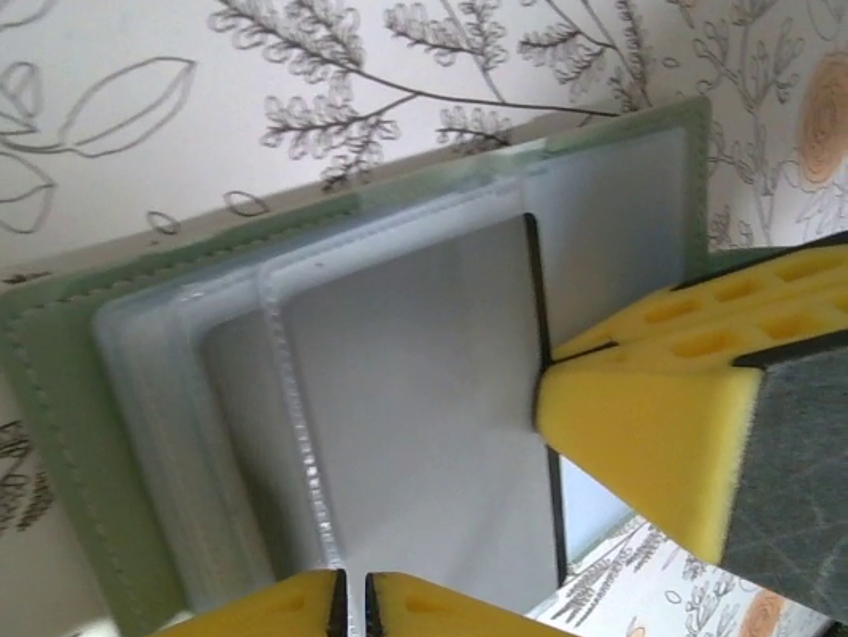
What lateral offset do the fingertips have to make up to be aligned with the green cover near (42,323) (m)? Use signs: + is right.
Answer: -0.042
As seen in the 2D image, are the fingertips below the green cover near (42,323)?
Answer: yes
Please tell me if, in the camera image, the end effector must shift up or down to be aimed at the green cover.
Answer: up
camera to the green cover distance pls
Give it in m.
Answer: 0.081
